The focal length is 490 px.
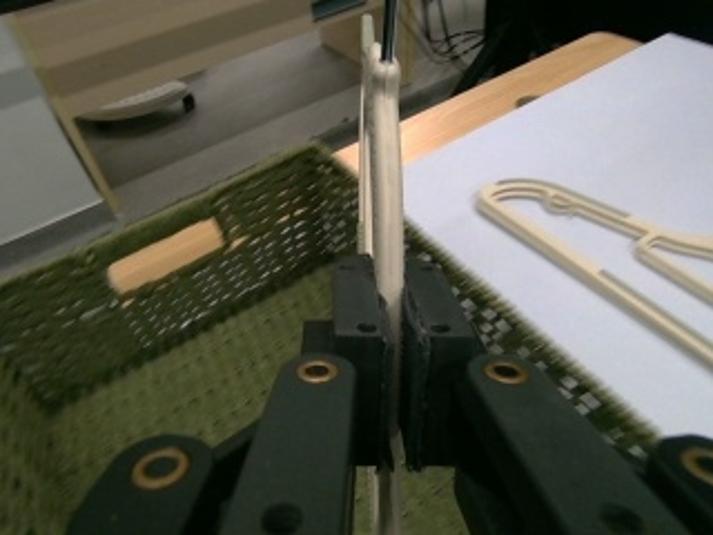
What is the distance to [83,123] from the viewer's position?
1.807 meters

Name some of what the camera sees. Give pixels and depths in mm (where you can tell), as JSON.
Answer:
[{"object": "basket", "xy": [128, 411], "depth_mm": 338}, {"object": "thin cream hanger", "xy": [388, 168]}]

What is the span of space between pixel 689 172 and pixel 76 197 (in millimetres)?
1400

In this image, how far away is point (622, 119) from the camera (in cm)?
56.4

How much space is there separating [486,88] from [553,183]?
0.247 metres

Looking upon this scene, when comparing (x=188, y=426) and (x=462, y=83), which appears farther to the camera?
(x=462, y=83)

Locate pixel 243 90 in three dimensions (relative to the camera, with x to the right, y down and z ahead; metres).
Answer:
(-0.452, -0.707, 1.906)

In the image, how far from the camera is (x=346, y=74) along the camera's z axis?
1.949m

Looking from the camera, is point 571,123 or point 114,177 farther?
point 114,177

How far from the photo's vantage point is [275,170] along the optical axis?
34.5 centimetres

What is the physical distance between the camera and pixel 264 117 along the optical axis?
1.760 m

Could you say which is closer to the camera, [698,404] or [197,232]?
[698,404]

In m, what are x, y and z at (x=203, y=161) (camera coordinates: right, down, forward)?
(-0.513, -0.355, 1.595)

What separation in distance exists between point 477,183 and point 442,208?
54 mm

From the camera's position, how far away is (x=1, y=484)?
222 mm

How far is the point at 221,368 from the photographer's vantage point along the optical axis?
358mm

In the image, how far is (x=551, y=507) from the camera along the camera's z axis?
0.049m
